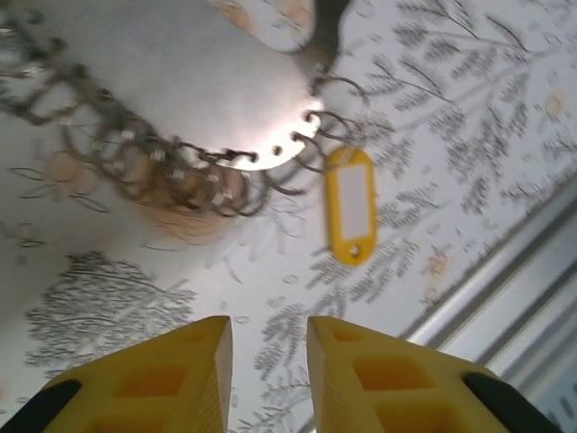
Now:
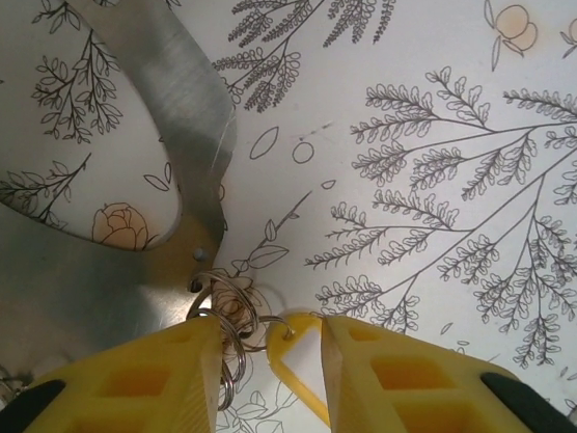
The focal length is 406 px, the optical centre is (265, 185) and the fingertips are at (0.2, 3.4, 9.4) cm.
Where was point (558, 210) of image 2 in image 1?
[501, 104]
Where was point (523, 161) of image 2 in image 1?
[488, 63]
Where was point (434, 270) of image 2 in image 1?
[426, 123]
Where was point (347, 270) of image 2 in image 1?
[374, 106]
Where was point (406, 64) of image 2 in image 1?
out of view
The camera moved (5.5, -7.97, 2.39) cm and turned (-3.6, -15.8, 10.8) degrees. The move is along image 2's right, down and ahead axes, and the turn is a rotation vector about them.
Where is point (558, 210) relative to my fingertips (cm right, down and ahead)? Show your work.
Same point in image 1: (501, 104)
Lens distortion: small
Corrected for the turn = (501, 104) rotated by (3.6, 15.8, -10.8) degrees = (662, -12)
Shift in y = -12 - 210 = -222 px
Pixels from centre = -12 - 185 = -197 px
Depth = (focal length · move down - pixels from centre · move ahead) / shift = (406 · (-7.97) - (-197) · 2.39) / (-222) = (-3235.82 - (-470.83)) / (-222) = -2764.99 / (-222) = 12.5 cm
Right of the camera ≈ 9.2 cm
Down from the camera ≈ 0.8 cm
From the fingertips = (right, down, depth) - fingertips = (9.2, 0.8, 12.5) - (0.2, 3.4, 9.4) = (9.0, -2.6, 3.1) cm
Between the fingers? no
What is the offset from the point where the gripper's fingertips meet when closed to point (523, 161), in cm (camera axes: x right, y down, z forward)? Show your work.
Same point in image 1: (488, 63)
Lens distortion: small
Corrected for the turn = (488, 63) rotated by (3.6, 15.8, -10.8) degrees = (634, -59)
Shift in y = -59 - 161 = -220 px
Pixels from centre = -59 - 185 = -244 px
Depth = (focal length · move down - pixels from centre · move ahead) / shift = (406 · (-7.97) - (-244) · 2.39) / (-220) = (-3235.82 - (-583.16)) / (-220) = -2652.66 / (-220) = 12.1 cm
Right of the camera = (x - centre x) · depth / focal length = (523 - 265) · 12.1 / 406 = 7.7 cm
Down from the camera = (y - centre y) · depth / focal length = (161 - 185) · 12.1 / 406 = -0.7 cm
From the fingertips = (right, down, depth) - fingertips = (7.7, -0.7, 12.1) - (0.2, 3.4, 9.4) = (7.5, -4.1, 2.7) cm
Between the fingers? no
